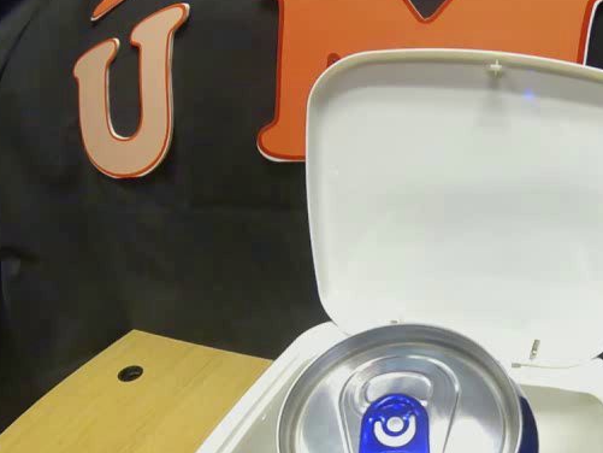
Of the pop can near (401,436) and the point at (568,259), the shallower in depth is the pop can near (401,436).
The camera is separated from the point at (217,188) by 48.5 cm.
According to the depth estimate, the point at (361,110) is 19.0 cm from the camera.
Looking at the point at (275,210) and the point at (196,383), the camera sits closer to the point at (275,210).
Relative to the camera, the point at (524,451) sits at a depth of 6.6 cm.
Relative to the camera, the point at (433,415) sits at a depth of 8.2 cm.
